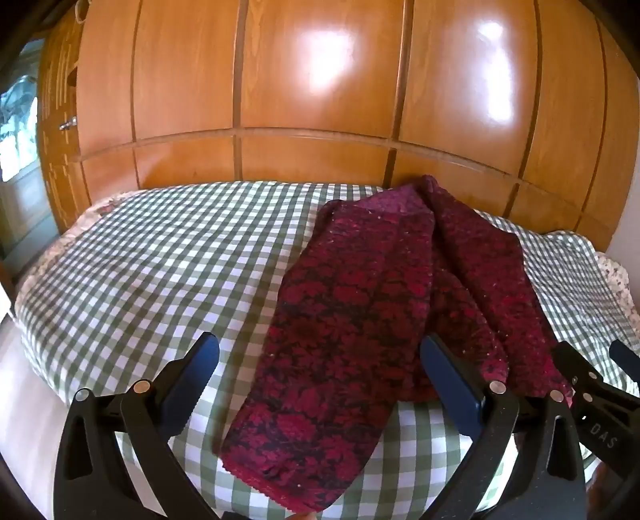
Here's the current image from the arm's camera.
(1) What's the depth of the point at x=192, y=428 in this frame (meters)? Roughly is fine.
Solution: 0.15 meters.
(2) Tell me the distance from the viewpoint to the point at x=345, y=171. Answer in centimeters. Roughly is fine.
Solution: Estimated at 59 centimeters.
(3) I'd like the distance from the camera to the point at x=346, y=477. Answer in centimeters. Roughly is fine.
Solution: Somewhere near 12 centimeters.
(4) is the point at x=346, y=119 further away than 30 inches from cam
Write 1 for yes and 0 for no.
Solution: 0
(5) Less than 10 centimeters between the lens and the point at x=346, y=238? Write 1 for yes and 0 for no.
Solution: 0
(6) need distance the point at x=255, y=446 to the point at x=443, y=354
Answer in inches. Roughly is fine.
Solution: Estimated: 6 inches.
